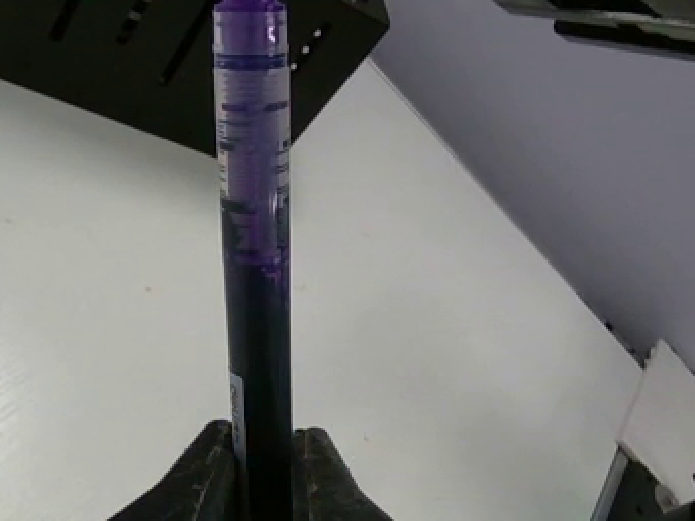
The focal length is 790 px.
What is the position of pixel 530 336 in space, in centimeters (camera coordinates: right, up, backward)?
(13.9, -5.9, -61.2)

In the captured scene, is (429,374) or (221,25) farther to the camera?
(429,374)

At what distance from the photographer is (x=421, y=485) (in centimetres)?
43.6

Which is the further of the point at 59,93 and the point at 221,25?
the point at 59,93

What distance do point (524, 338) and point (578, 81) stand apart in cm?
24.8

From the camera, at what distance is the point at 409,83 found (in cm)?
78.6

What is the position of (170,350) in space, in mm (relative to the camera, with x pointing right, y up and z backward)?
(-87, -44, -383)

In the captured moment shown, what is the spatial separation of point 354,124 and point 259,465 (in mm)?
535

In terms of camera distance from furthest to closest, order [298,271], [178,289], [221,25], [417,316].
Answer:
[417,316] → [298,271] → [178,289] → [221,25]

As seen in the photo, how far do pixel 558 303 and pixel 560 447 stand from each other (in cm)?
16.0

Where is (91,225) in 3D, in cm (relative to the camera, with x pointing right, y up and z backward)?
(-13.1, 1.8, -40.1)

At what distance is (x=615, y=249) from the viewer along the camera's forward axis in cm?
74.8

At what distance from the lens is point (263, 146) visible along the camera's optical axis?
108 millimetres

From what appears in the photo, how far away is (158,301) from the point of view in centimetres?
39.8

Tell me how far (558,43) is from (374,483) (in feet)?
1.49

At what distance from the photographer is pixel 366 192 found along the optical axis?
58.7cm

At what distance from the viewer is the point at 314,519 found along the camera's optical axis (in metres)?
0.09

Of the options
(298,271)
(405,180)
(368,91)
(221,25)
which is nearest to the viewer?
(221,25)

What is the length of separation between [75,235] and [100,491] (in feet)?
0.45

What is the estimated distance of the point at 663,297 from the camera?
74.3 cm

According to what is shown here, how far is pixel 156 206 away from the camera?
0.44 metres

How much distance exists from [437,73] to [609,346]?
0.971 ft

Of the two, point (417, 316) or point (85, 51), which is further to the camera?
point (417, 316)
